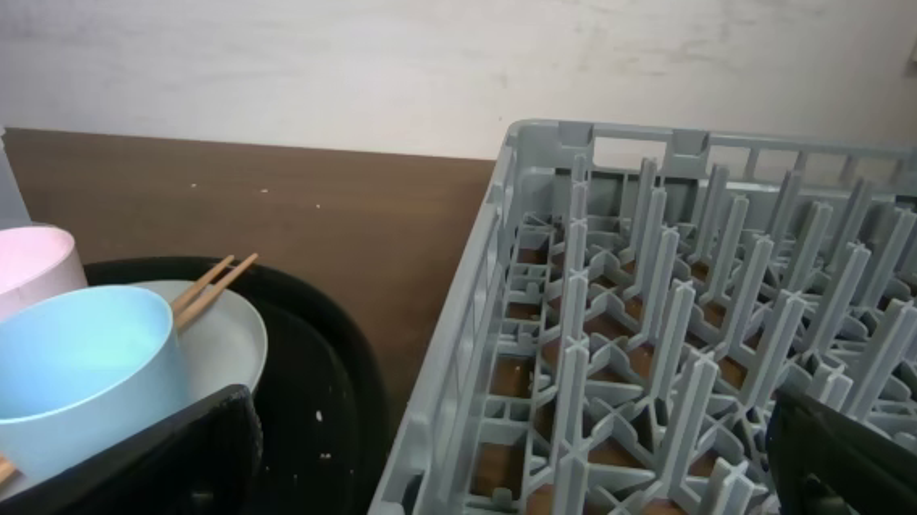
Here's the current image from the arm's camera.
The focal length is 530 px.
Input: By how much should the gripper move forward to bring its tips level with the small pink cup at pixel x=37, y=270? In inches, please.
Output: About 6.5 in, forward only.
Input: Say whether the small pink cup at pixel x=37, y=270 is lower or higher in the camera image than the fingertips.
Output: The small pink cup at pixel x=37, y=270 is higher in the camera image.
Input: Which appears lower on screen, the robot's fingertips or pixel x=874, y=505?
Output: Pixel x=874, y=505 is lower in the frame.
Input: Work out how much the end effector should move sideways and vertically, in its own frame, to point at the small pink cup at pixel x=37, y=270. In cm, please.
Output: Move the gripper 24.8 cm to the left and 6.5 cm down.
